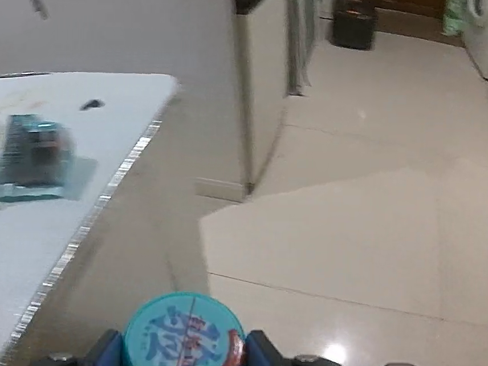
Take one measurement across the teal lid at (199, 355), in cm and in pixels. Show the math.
Real size ~ 3.7 cm
Edge pixels: (122, 355), (242, 355)
Size in the image = 242 - 122 = 120 px
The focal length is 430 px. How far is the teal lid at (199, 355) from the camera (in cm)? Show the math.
Distance from the camera = focal length * real size / size in the image = 430 * 3.7 / 120 = 13.3 cm
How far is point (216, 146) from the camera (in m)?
1.273
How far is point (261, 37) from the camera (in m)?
1.114
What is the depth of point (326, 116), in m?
1.657
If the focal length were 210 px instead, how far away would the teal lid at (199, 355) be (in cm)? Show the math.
Distance from the camera = focal length * real size / size in the image = 210 * 3.7 / 120 = 6.5 cm
